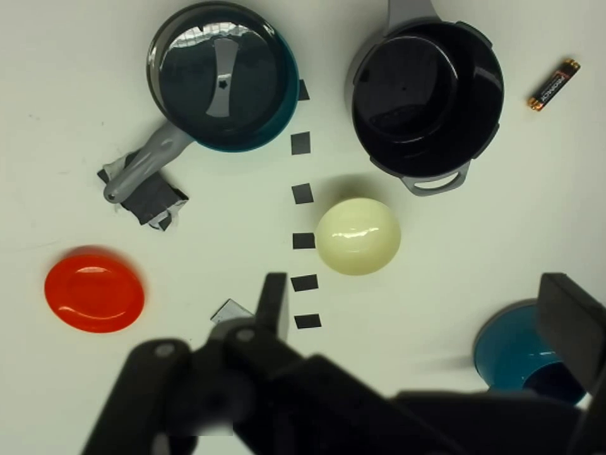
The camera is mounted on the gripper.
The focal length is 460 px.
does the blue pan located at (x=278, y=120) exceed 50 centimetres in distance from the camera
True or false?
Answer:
False
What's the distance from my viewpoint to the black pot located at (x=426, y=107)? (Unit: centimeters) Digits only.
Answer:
41.4
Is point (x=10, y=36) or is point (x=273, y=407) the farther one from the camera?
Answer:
point (x=10, y=36)
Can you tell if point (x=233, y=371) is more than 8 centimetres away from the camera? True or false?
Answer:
True
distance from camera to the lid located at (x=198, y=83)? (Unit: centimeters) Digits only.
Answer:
38.2
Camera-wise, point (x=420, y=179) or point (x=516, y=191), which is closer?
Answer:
point (x=420, y=179)
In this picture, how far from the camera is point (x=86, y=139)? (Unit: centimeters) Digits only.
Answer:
42.4
